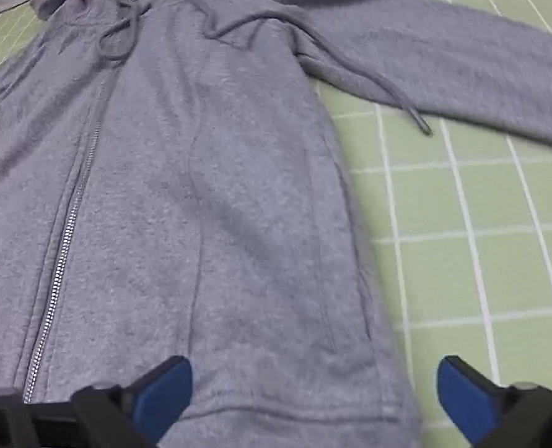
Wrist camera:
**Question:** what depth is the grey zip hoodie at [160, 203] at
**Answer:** About 26.2 cm

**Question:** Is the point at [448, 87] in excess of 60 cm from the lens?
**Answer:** No

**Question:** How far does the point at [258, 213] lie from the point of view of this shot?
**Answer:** About 22.5 cm

